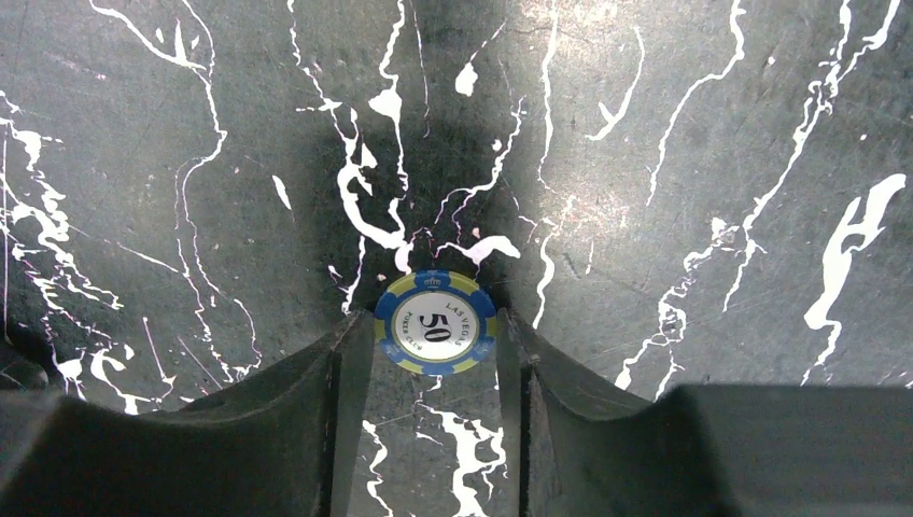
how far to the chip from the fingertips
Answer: 0.2 centimetres.
